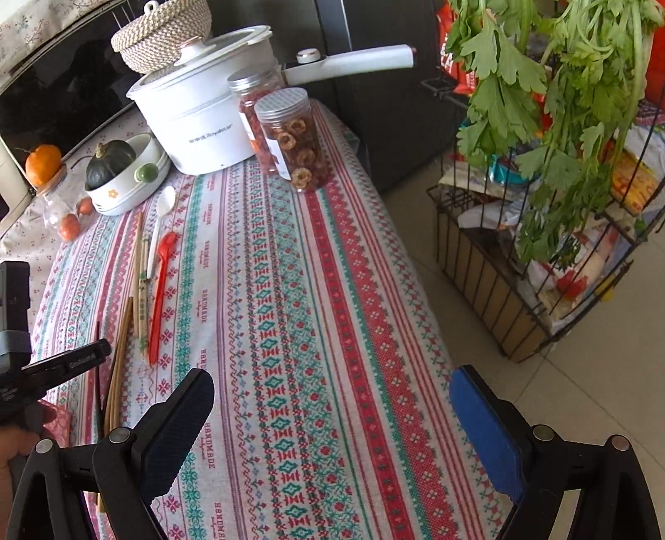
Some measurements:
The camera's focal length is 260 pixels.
Query: Check whether the spot at <477, 396> lies at a greater depth than the spoons seen at <160, 274>.
Result: No
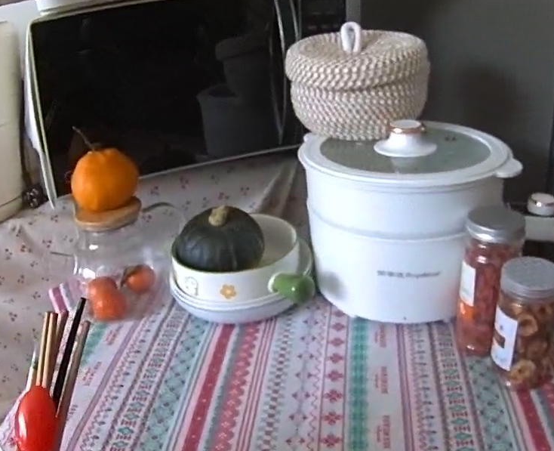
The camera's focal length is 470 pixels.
Query: Check whether the red spoon seen at <33, 421> lies at a greater depth than the spot at <228, 2>.
Result: No
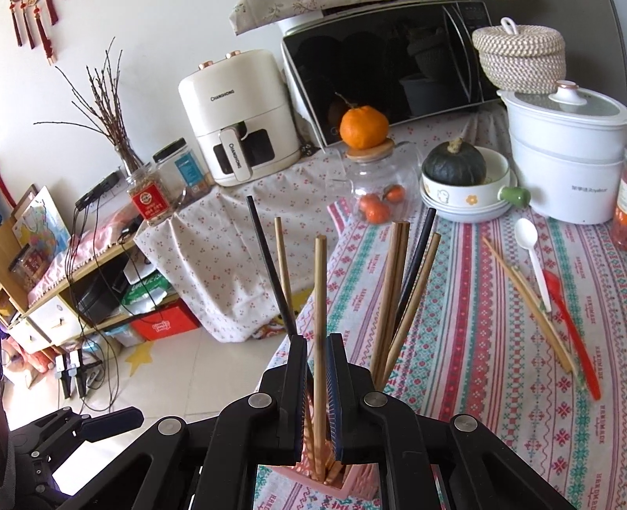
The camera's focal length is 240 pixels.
Query: Check whether the basket seen at <353, 487> lies at a greater depth than the spot at <109, 122>.
Result: No
